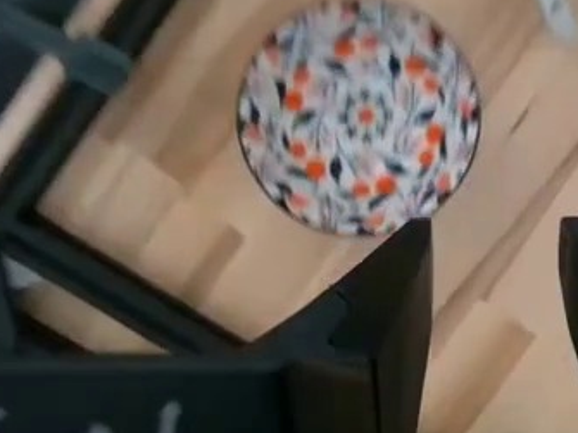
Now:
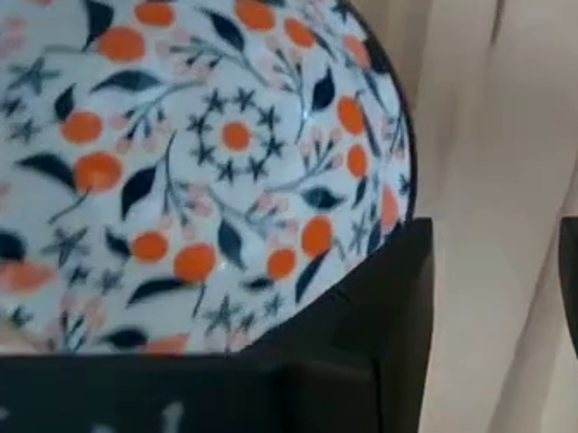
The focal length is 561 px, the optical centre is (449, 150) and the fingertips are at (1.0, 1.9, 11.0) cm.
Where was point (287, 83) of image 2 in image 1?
[406, 103]
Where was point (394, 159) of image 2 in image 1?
[458, 163]
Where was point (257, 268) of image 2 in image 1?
[346, 187]
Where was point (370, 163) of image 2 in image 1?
[435, 161]
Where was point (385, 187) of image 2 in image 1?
[444, 173]
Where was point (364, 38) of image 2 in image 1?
[474, 106]
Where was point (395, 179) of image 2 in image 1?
[454, 170]
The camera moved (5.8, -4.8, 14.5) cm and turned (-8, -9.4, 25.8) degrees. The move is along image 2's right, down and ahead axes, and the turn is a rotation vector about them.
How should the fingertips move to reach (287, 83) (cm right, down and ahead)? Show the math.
Same point in image 1: (406, 103)
Lens distortion: small
Without the rotation = (406, 103) rotated by (8, 9.4, -25.8) degrees = (461, 29)
Parallax in x = 461 - 287 = 174 px
Pixels from centre = 461 - 449 = 12 px
Depth = (focal length · move right - pixels from centre · move ahead) / parallax = (561 · 5.8 - 12 · 14.5) / 174 = (3253.8 - 174) / 174 = 3079.8 / 174 = 17.7 cm
Right of the camera = (x - centre x) · depth / focal length = (287 - 449) · 17.7 / 561 = -5.1 cm
Down from the camera = (y - centre y) · depth / focal length = (83 - 150) · 17.7 / 561 = -2.1 cm
From the fingertips = (right, down, depth) - fingertips = (-5.1, -2.1, 17.7) - (1.0, 1.9, 11.0) = (-6.1, -4.0, 6.7) cm
If I closed now, would that point be between the fingertips? no
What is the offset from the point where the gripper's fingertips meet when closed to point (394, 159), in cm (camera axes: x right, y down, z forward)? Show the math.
Same point in image 1: (458, 163)
Lens distortion: small
Without the rotation = (458, 163) rotated by (8, 9.4, -25.8) degrees = (536, 60)
Parallax in x = 536 - 394 = 142 px
Pixels from centre = 536 - 449 = 87 px
Depth = (focal length · move right - pixels from centre · move ahead) / parallax = (561 · 5.8 - 87 · 14.5) / 142 = (3253.8 - 1261.5) / 142 = 1992.3 / 142 = 14.0 cm
Right of the camera = (x - centre x) · depth / focal length = (394 - 449) · 14.0 / 561 = -1.4 cm
Down from the camera = (y - centre y) · depth / focal length = (159 - 150) · 14.0 / 561 = 0.2 cm
From the fingertips = (right, down, depth) - fingertips = (-1.4, 0.2, 14.0) - (1.0, 1.9, 11.0) = (-2.4, -1.7, 3.0) cm
If I closed now, would that point be between the fingertips? no
